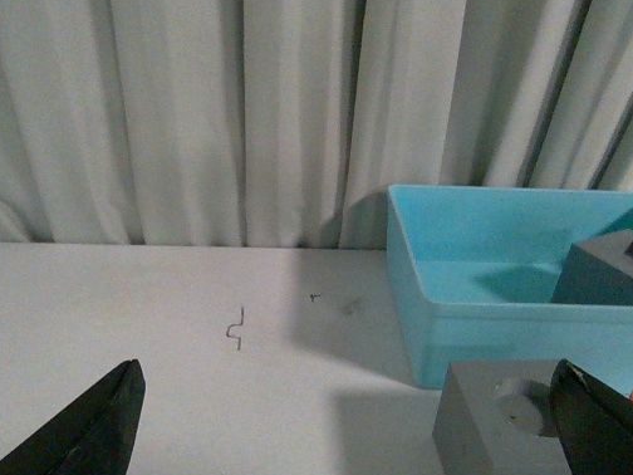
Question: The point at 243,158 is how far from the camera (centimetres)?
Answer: About 58.9 cm.

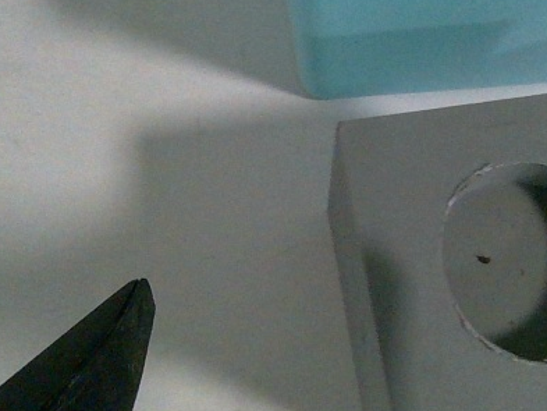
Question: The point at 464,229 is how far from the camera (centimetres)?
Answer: About 14.7 cm.

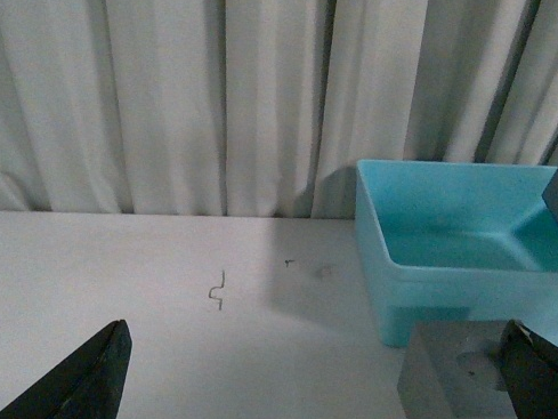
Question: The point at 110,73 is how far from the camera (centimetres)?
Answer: About 54.6 cm.

